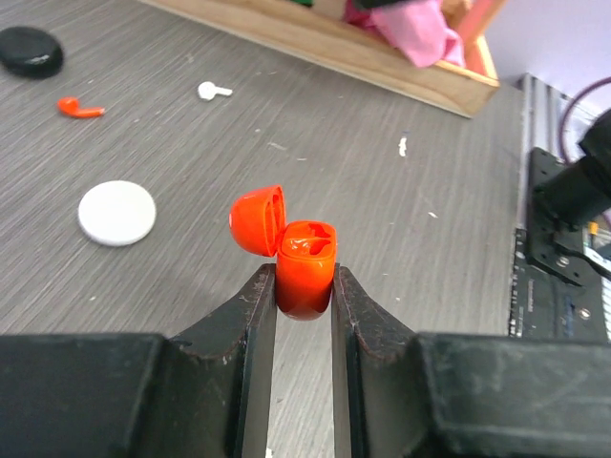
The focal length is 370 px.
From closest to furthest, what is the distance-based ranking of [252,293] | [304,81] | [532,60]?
[252,293] → [304,81] → [532,60]

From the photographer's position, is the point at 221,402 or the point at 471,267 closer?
the point at 221,402

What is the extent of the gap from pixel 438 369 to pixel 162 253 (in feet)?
0.853

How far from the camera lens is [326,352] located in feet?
0.884

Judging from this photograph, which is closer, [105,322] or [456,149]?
[105,322]

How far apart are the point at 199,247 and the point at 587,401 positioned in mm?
270

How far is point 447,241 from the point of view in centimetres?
36.5

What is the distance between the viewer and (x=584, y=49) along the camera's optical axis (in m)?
0.583

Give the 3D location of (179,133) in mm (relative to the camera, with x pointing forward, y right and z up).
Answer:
(330, -112, 86)

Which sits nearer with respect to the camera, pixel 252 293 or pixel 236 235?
pixel 252 293

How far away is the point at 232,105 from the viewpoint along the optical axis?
1.210ft

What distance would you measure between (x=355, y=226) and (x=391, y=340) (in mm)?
265

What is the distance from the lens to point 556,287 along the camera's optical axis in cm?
37.8

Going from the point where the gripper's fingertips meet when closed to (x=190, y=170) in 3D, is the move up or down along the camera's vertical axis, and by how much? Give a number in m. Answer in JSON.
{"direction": "up", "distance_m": 0.068}

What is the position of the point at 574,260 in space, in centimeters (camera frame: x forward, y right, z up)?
(39.7, 28.9, -3.3)

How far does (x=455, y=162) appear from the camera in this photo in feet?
1.430

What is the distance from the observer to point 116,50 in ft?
1.174

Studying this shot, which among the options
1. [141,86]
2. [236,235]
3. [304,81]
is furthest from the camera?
[304,81]

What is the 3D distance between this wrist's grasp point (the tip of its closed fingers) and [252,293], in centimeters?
4.3

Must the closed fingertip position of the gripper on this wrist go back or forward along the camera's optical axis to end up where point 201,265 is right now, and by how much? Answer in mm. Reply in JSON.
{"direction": "forward", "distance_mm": 124}

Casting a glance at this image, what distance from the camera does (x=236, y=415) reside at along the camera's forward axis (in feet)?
0.210

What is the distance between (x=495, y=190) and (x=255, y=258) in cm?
30.4

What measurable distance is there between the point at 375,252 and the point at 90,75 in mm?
300

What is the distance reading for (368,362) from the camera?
0.188 feet

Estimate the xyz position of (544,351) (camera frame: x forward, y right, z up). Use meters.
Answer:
(0.033, 0.022, -0.011)

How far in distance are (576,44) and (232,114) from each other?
0.573 metres

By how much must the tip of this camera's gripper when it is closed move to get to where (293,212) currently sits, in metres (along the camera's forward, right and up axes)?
(0.176, -0.008, 0.033)
